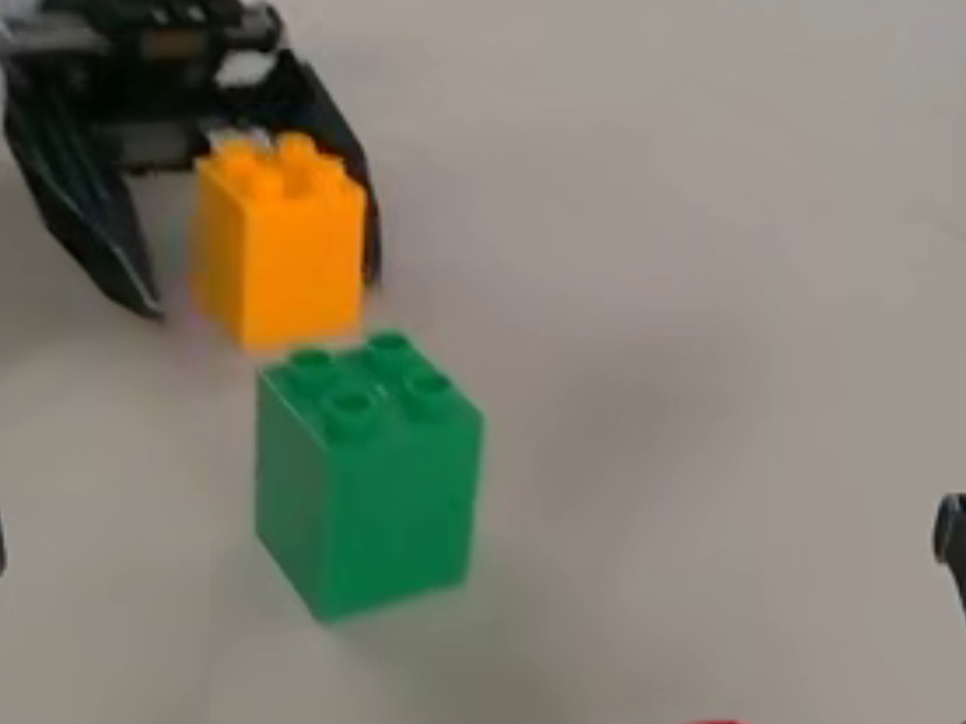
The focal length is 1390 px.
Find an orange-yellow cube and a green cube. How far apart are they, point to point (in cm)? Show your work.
Orange-yellow cube: at (281, 211), depth ≈ 32.2 cm
Green cube: at (369, 438), depth ≈ 24.0 cm
Difference across the image ≈ 5.8 cm
Depth difference = 32.2 - 24.0 = 8.2 cm
Straight-line distance = √(difference across the image² + depth difference²) = √(5.8² + 8.2²) = 10.0 cm
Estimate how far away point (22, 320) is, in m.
0.339
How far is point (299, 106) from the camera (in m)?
0.381
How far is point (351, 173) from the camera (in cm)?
36.8
